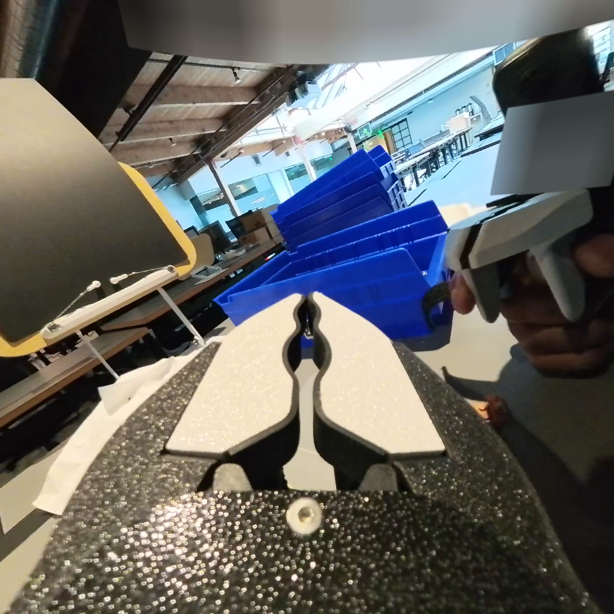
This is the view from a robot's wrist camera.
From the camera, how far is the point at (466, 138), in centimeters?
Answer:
491.6 centimeters.
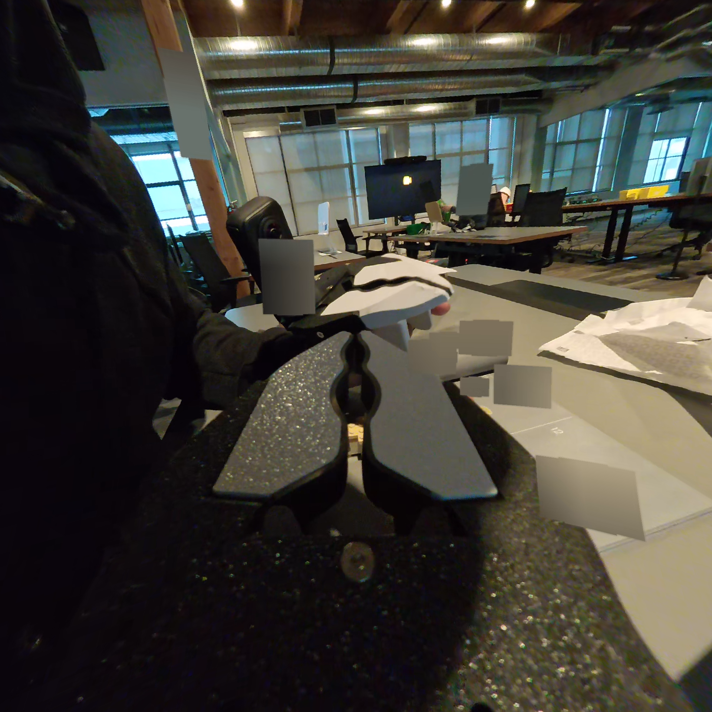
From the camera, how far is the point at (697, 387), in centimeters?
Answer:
25.6 centimeters.
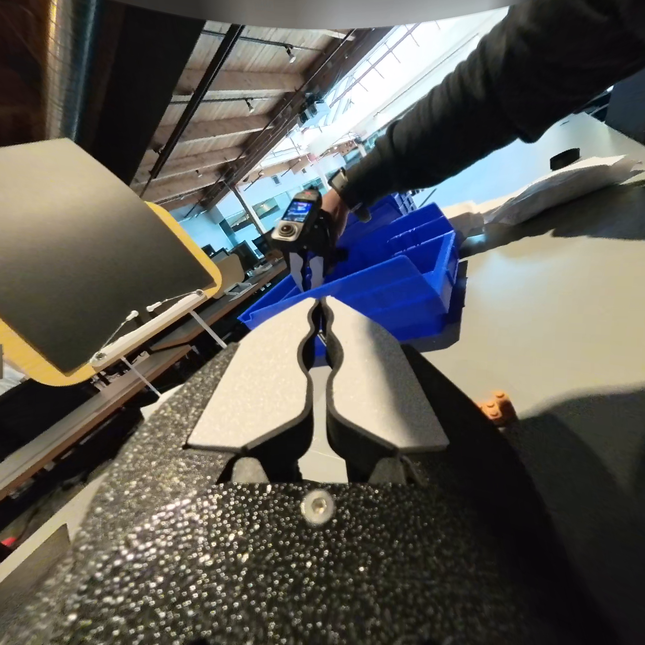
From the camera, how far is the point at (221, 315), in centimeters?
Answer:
179.6 centimeters.
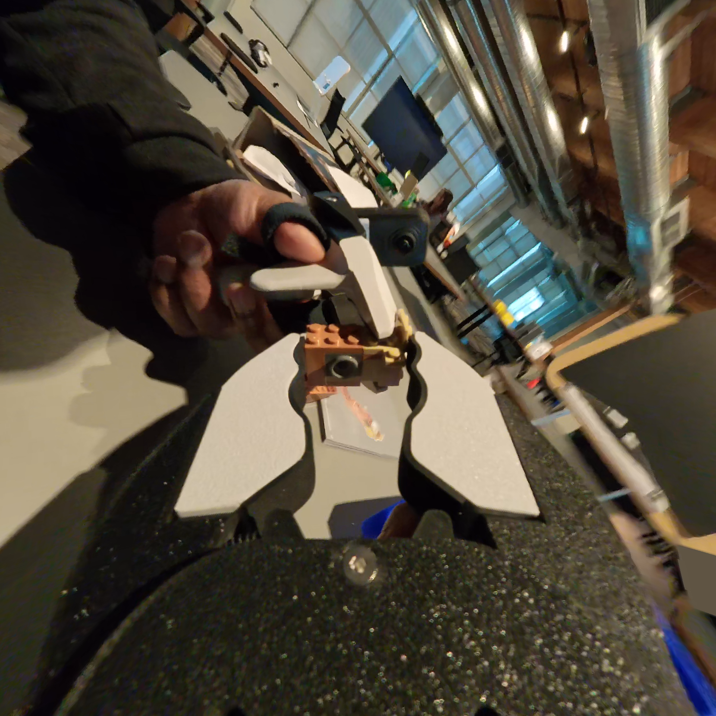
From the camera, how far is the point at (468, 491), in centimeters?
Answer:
6.5 centimeters.
